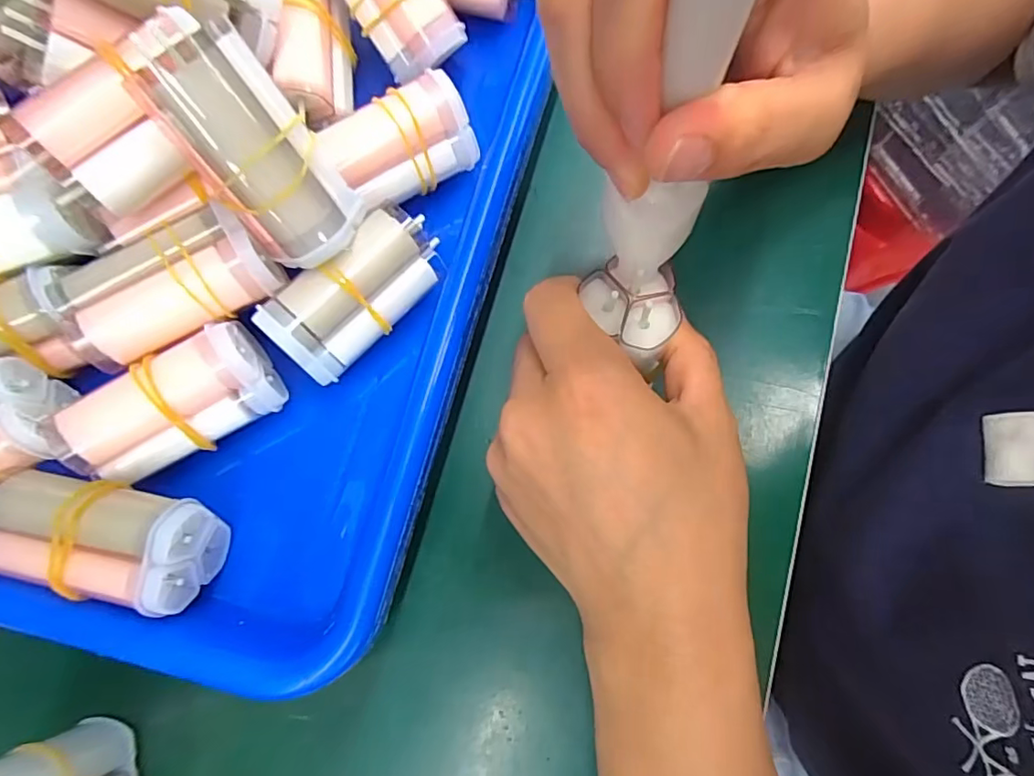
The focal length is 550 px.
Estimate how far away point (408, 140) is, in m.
0.20
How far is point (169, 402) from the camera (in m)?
0.18
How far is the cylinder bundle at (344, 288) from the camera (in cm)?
20.2
